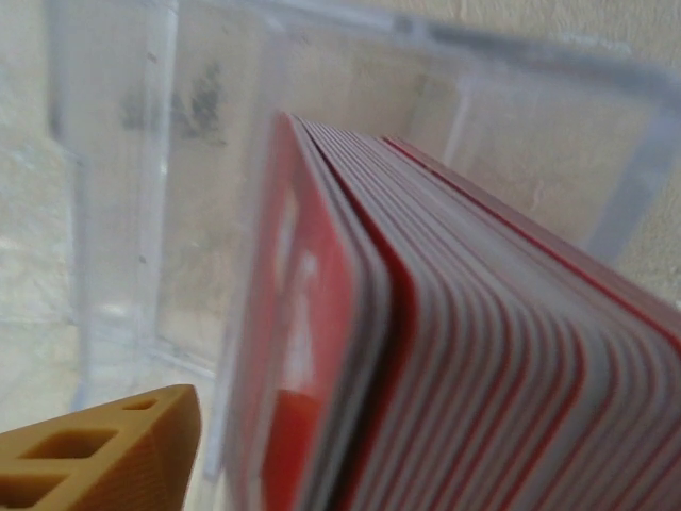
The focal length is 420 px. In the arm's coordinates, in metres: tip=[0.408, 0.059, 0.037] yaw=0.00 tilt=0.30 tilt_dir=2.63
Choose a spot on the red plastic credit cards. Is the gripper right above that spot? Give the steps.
Red plastic credit cards: at (427, 350)
Spot straight below the gripper: (365, 346)
Error right in the picture ≈ 0.019 m
Error up in the picture ≈ 0.030 m
Picture right, in the arm's axes = (cos(yaw), sin(yaw)) = (cos(0.00), sin(0.00)) = (1.000, 0.000)
Picture up, in the arm's axes = (-sin(yaw), cos(yaw)) = (0.000, 1.000)
Move = error right · picture right + error up · picture up = 0.019 · (1.000, 0.000) + 0.030 · (0.000, 1.000) = (0.019, 0.030) m
New position = tip + move = (0.408, 0.059) + (0.019, 0.030) = (0.427, 0.089) m
Distance to move = √(0.019² + 0.030²) = 0.036 m
Lined up (within 0.02 m)? 0.036 ≥ 0.02, so no
